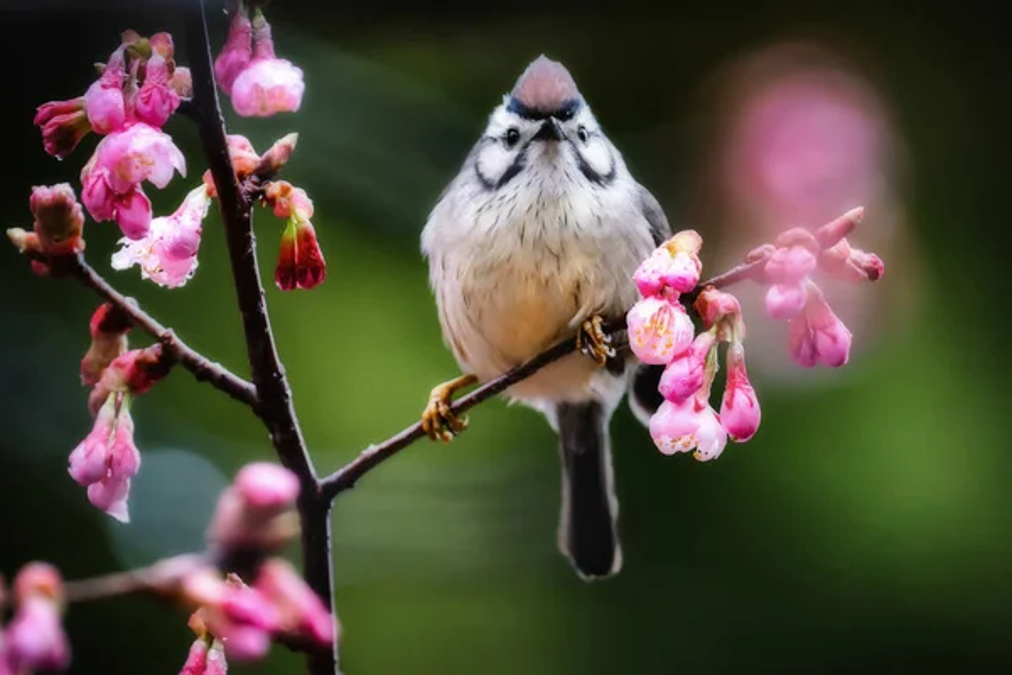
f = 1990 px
1. In terms of distance to the camera, which is greater: the branch located at [500, 387] or the bird?
(A) the branch
(B) the bird
(B) the bird
2. Width of the bird please.
(A) 0.030 metres
(B) 0.061 metres
(C) 0.126 metres
(D) 0.014 metres
(B) 0.061 metres
3. Give an estimate of the overall length of the bird.
(A) 0.087 metres
(B) 0.129 metres
(C) 0.191 metres
(B) 0.129 metres
